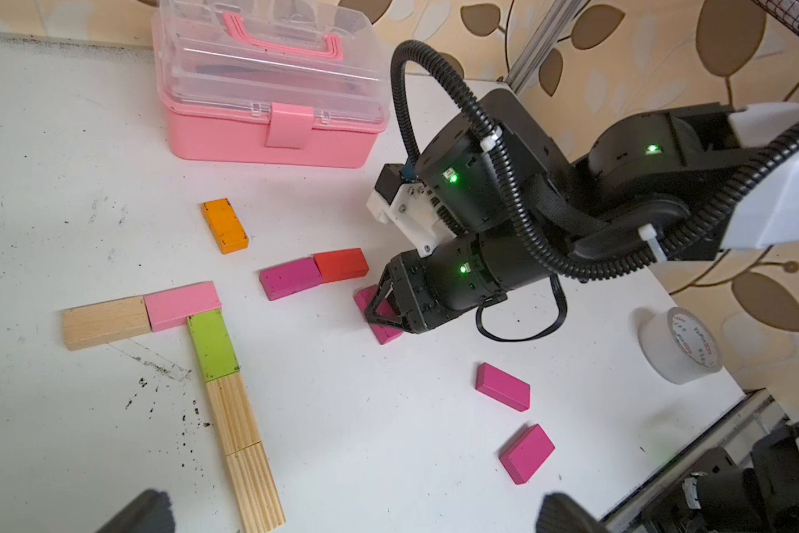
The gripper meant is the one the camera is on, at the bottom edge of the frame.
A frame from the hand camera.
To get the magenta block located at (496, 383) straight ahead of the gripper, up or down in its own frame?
Move down.
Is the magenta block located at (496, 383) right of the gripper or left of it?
Should be right.
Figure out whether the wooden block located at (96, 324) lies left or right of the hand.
Left for the wooden block located at (96, 324).
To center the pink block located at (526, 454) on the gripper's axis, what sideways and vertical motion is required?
The in-plane displacement from the gripper axis to the pink block located at (526, 454) amounts to 6.8 in to the right and 8.7 in down.
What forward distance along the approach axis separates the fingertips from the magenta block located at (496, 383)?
About 10.5 in.
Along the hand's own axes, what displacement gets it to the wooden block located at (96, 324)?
It's 8.4 in to the left, 2.8 in down and 8.1 in forward in the gripper's frame.
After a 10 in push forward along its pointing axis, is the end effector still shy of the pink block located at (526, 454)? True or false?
false
